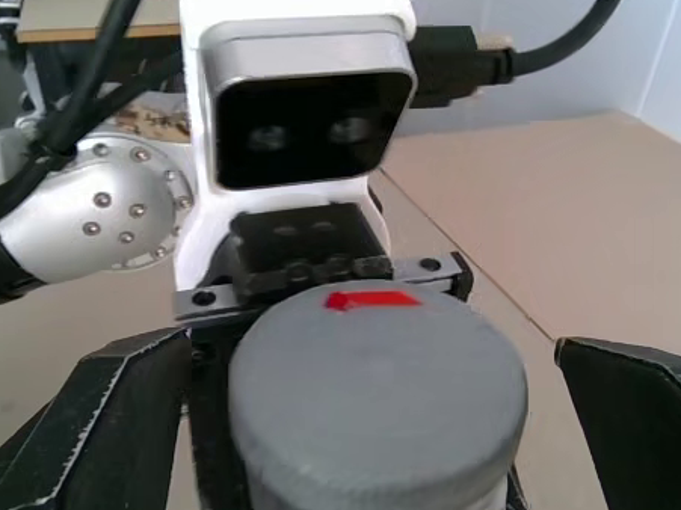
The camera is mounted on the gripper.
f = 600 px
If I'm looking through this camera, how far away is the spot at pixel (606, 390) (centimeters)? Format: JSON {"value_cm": 8.6}
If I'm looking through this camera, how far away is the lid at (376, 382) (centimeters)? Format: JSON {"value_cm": 8.6}
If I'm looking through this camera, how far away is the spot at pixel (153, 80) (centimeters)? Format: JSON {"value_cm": 14.7}
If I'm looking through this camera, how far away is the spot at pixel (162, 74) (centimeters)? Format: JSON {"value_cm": 14.7}
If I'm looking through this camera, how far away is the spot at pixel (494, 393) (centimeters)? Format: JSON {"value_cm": 8.8}
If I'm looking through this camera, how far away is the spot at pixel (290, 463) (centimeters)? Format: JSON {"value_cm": 7.6}
